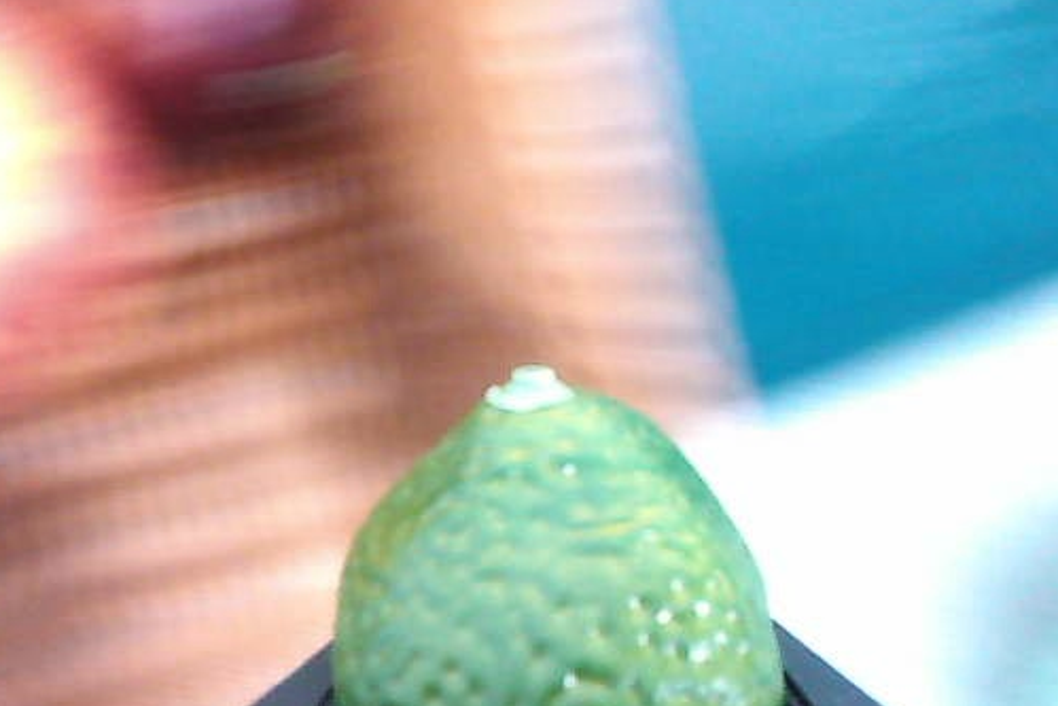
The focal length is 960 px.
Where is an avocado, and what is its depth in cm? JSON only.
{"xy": [560, 656], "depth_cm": 8.5}
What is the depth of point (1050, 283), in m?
0.294
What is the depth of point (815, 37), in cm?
28.3
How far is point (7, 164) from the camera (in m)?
0.164
